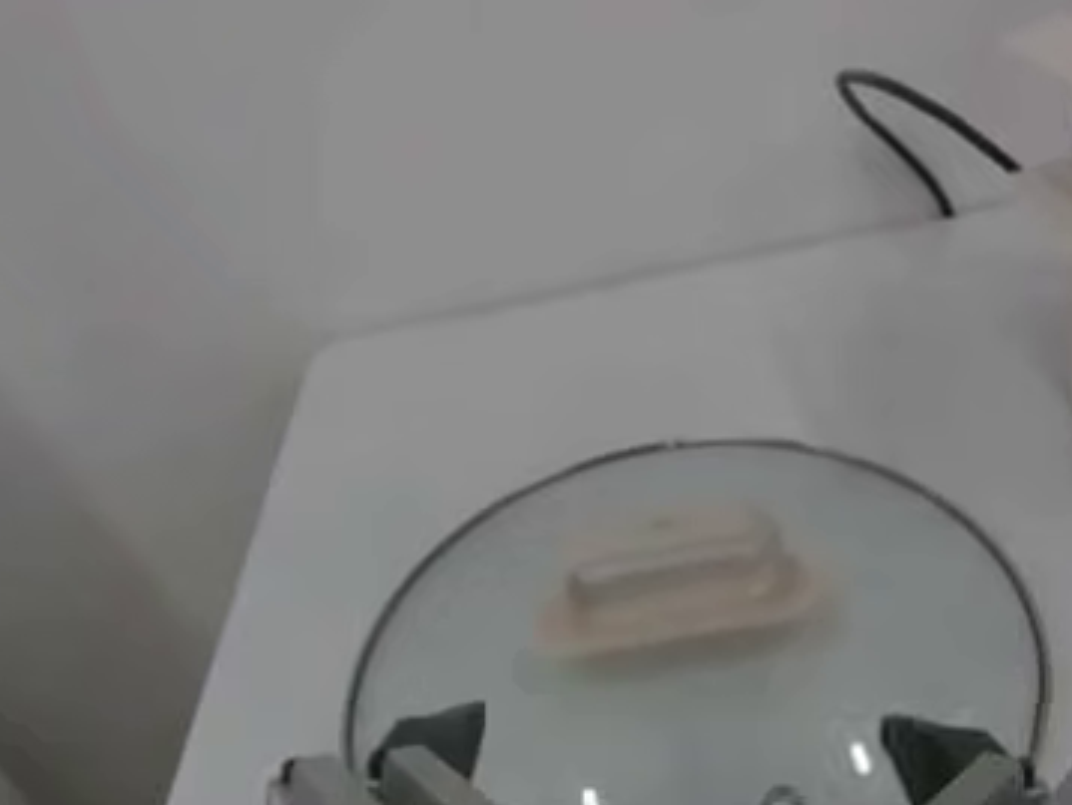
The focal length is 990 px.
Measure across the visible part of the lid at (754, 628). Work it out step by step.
Real size ≈ 28.3 cm
Edge pixels: (375, 628), (1037, 628)
Size in the image = 1037 - 375 = 662 px
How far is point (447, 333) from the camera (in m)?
0.665
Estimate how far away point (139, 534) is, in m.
0.756
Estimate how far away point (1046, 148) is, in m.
0.676
